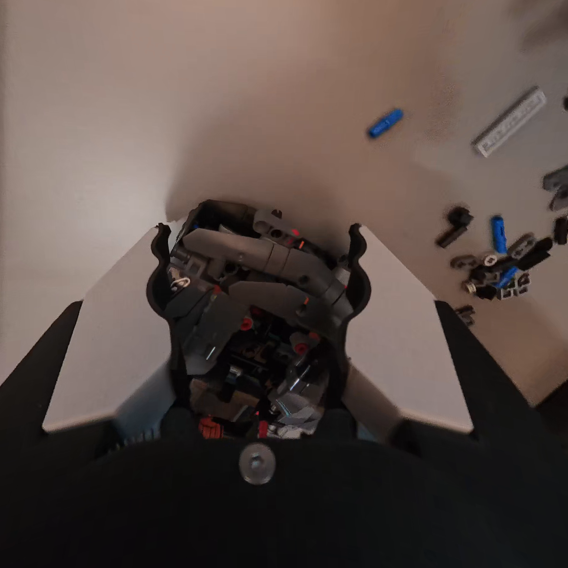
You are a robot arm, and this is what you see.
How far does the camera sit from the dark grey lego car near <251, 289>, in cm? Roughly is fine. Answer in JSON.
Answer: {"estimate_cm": 13}
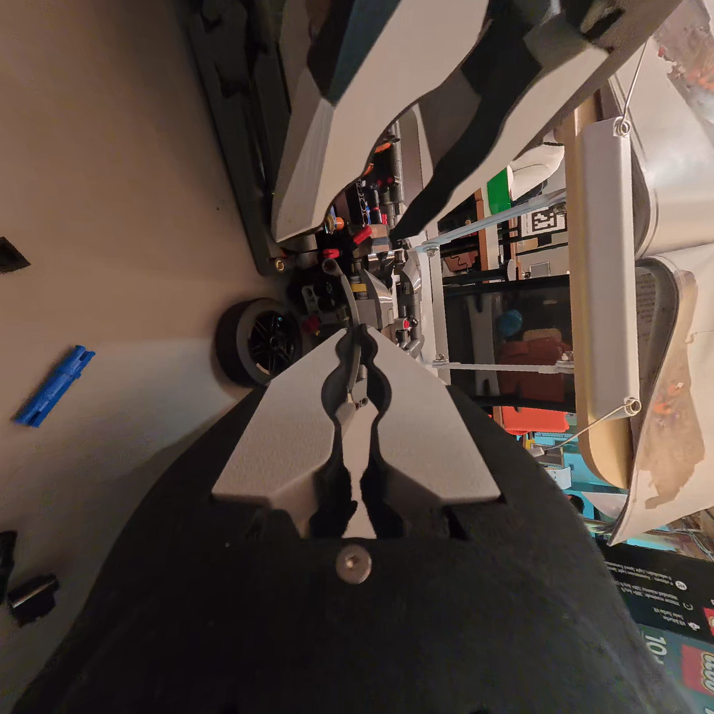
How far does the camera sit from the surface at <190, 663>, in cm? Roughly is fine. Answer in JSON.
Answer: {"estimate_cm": 4}
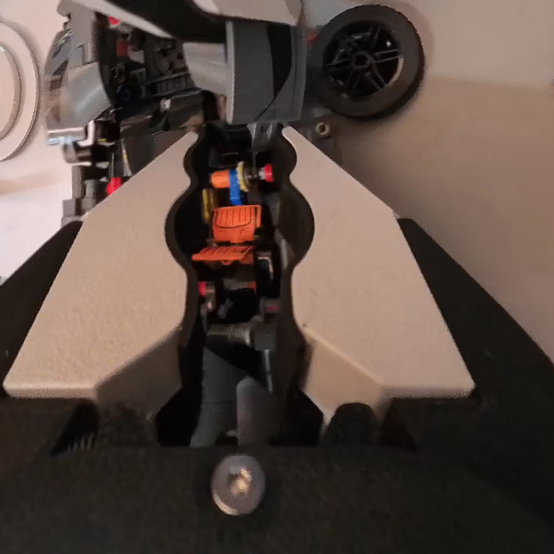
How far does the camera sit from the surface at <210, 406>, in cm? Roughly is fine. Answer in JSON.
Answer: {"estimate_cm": 15}
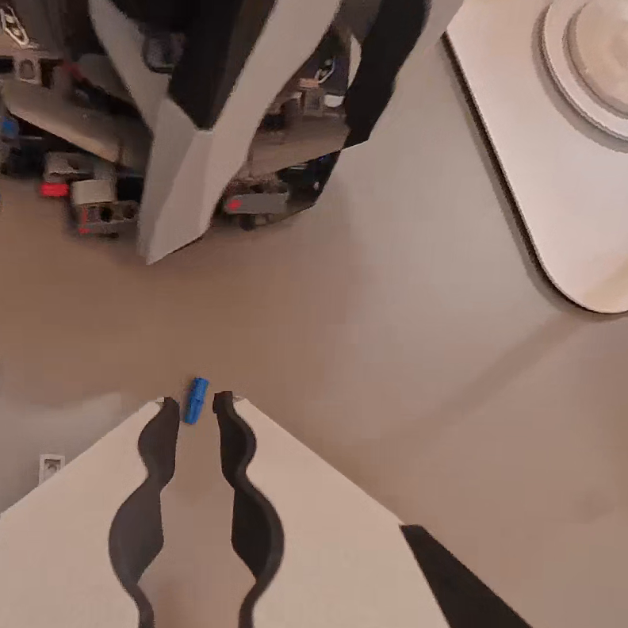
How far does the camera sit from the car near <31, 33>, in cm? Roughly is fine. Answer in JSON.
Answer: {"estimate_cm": 20}
